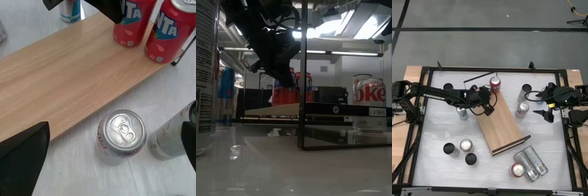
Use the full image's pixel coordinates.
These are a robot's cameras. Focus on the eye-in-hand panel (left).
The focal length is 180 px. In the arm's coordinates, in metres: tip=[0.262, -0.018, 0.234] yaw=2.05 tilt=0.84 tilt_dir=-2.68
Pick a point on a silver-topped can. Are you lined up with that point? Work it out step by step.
Silver-topped can: pixel (121, 135)
Going straight down, the gripper lands at: (103, 175)
Offset right in the picture ~ 0.018 m
Offset up in the picture ~ 0.035 m
Picture right, in the arm's axes = (cos(yaw), sin(yaw)) = (cos(2.05), sin(2.05)) = (-0.461, 0.887)
Picture up, in the arm's axes = (-sin(yaw), cos(yaw)) = (-0.887, -0.461)
Move = offset right * picture right + offset up * picture up = 0.018 * (-0.461, 0.887) + 0.035 * (-0.887, -0.461) = (-0.039, 0.000) m
New position = tip + move = (0.262, -0.018) + (-0.039, 0.000) = (0.223, -0.018) m
Distance to move = sqrt((-0.039)**2 + 0.000**2) = 0.039 m
Lined up (within 0.02 m)? 0.039 >= 0.02, so no
